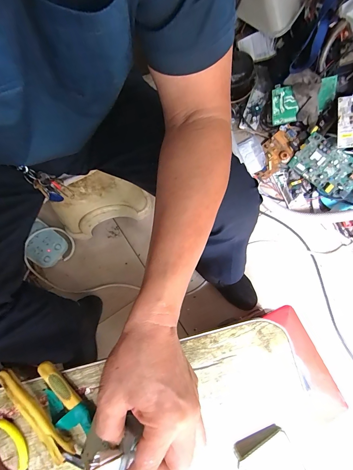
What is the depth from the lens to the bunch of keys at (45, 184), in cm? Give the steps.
Opposite edges: (16, 168), (73, 196)
Real span across the view ≈ 12.8 cm
Span in the image = √((73 − 16)² + (196 − 168)²) = 64 px
Focal length ≈ 250 px
Depth = focal length × real span ÷ span in the image = 250 × 12.8 ÷ 64 = 50.0 cm
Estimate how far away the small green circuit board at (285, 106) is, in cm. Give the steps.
Opposite edges: (285, 86), (285, 124)
Real span across the view ≈ 12.4 cm
Span in the image = 124 − 86 = 38 px
Depth = focal length × real span ÷ span in the image = 250 × 12.4 ÷ 38 = 81.6 cm
